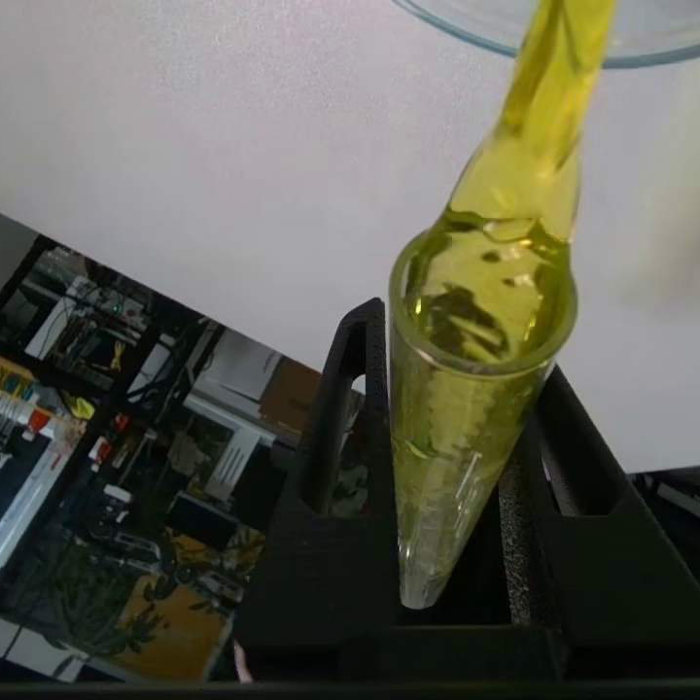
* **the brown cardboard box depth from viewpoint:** 255 cm
